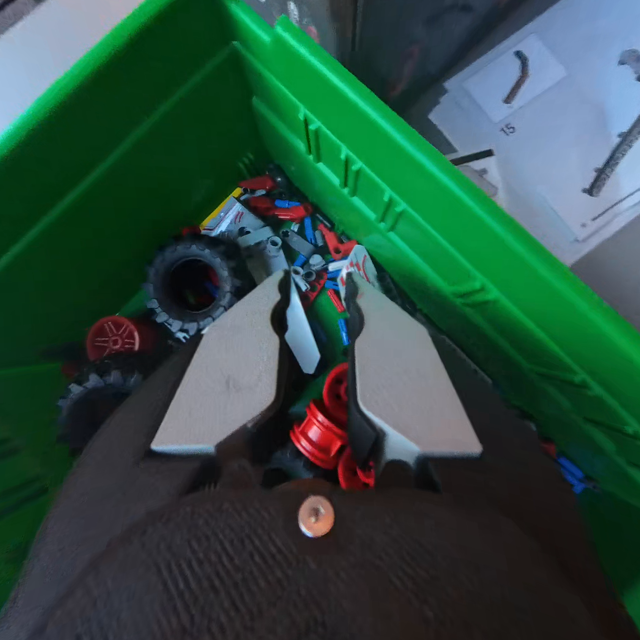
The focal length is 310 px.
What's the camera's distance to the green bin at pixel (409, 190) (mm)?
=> 98 millimeters
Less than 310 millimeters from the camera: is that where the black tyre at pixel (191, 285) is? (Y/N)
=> Y
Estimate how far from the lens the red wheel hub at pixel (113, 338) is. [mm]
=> 181 millimeters
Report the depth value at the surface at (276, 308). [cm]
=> 10.6 centimeters
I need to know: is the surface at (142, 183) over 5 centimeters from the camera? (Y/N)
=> Y
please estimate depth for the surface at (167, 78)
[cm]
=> 10.9 centimeters
